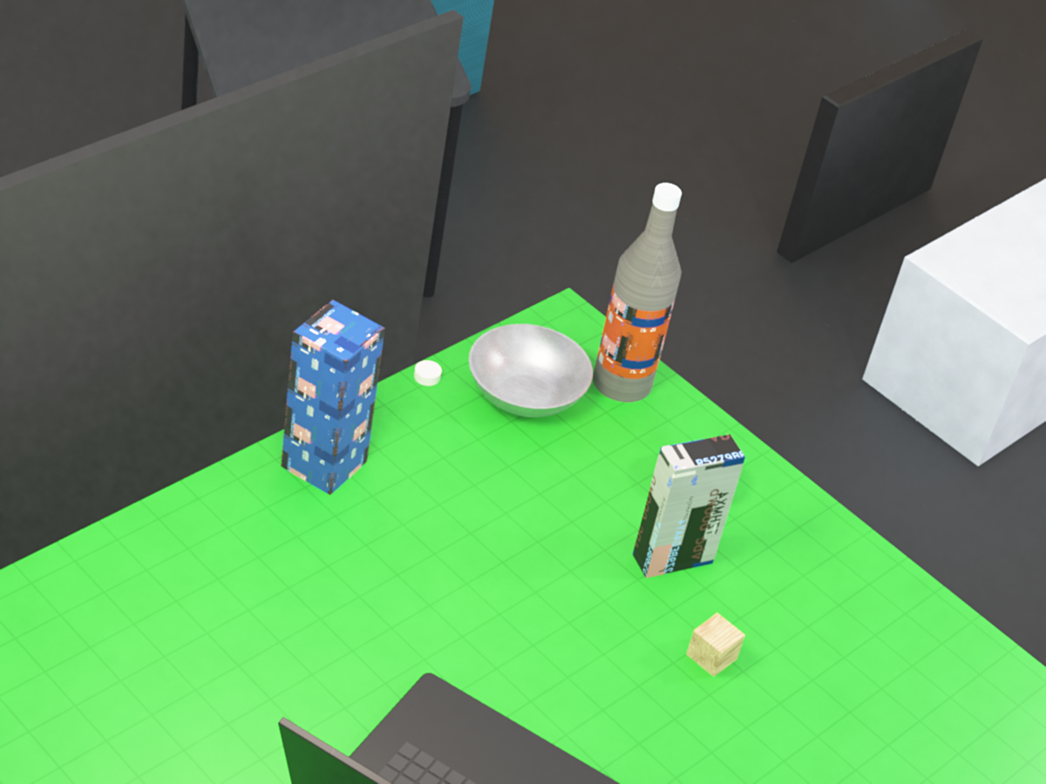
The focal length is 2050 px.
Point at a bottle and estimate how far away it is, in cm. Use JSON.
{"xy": [641, 306], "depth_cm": 244.3}
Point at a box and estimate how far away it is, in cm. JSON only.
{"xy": [331, 396], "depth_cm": 226.2}
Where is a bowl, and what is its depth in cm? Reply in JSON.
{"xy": [530, 369], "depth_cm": 255.9}
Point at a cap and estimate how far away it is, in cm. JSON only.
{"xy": [427, 373], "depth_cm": 251.6}
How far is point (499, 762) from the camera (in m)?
2.100
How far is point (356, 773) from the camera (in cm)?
183.1
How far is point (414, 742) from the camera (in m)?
2.103
